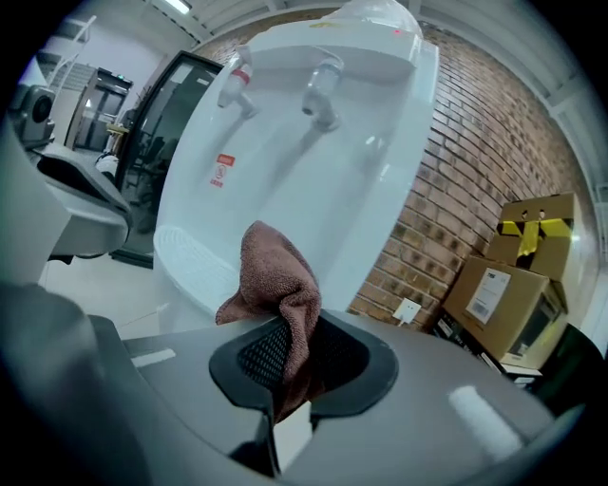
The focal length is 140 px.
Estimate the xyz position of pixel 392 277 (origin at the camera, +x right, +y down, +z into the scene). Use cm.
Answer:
(31.5, 14.3, 46.9)

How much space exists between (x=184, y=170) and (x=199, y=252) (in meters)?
0.124

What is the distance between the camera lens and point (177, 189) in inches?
6.45

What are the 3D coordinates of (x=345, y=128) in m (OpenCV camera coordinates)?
(0.039, -0.109, 0.119)

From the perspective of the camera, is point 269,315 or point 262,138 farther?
point 262,138

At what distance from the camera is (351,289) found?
0.102 m

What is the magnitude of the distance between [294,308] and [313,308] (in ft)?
0.043

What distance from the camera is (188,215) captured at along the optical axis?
0.179 meters

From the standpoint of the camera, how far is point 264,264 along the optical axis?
97mm

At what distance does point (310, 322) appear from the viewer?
89 millimetres

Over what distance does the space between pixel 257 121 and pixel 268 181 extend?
8.6 centimetres

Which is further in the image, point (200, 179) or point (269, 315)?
point (200, 179)

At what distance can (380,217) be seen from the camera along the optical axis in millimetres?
94

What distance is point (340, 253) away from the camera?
10.5 cm

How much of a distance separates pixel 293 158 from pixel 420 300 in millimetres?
631

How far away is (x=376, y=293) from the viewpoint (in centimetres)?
48.8

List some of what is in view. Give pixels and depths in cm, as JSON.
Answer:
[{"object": "brown cloth", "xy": [275, 285], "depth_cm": 9.1}]

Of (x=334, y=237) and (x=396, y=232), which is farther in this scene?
(x=396, y=232)
